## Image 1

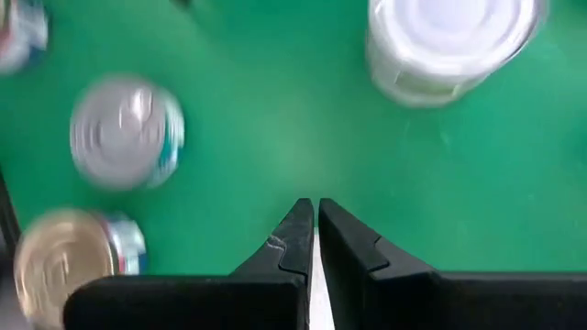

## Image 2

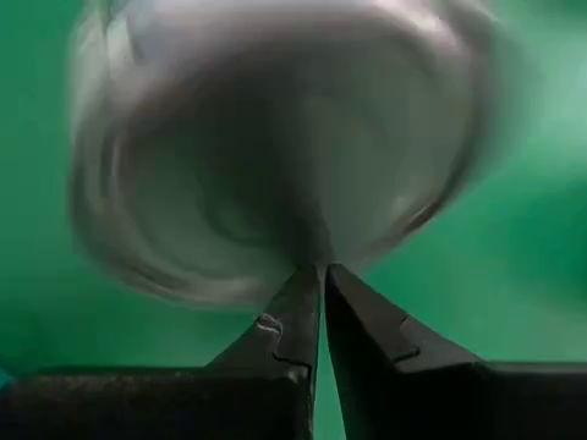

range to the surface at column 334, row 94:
5 inches
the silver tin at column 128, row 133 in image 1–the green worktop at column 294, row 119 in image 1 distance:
5 inches
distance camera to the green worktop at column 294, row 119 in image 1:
10 inches
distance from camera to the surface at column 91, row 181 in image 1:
11 inches
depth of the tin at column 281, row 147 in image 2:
5 inches
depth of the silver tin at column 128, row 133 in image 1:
10 inches
